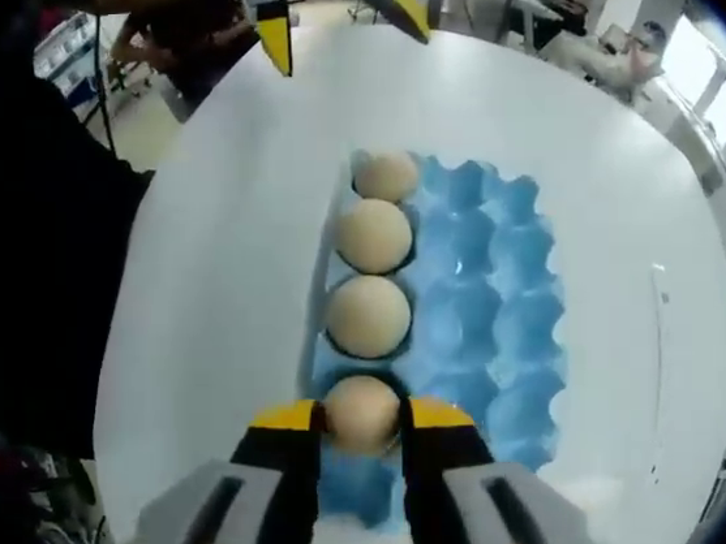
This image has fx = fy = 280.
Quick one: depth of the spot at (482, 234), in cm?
About 15.6 cm.
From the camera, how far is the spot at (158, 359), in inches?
About 6.2 in.
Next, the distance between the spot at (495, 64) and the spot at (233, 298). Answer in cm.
About 47.7 cm.
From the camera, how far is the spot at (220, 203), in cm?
About 20.4 cm.
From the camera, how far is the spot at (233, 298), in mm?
About 175 mm.
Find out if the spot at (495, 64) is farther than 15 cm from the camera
Yes.
